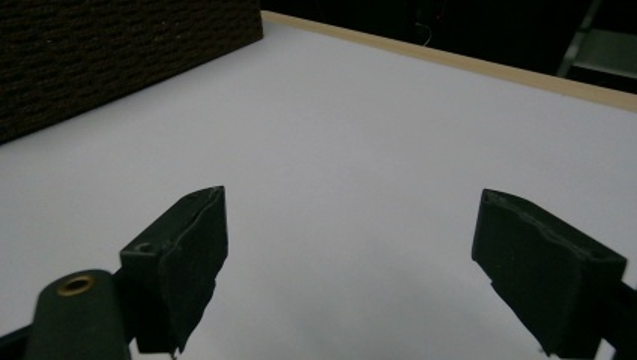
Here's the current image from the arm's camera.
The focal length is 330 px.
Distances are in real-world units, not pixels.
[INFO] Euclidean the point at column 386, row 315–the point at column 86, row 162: 0.297 m
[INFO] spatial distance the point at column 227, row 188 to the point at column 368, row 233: 0.121 m
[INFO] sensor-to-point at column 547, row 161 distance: 0.277 m
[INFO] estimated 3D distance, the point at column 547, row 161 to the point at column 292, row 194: 0.219 m
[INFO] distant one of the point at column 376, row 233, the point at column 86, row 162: the point at column 86, row 162
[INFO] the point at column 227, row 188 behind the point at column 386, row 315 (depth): 0.084 m
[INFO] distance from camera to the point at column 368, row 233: 0.230 m
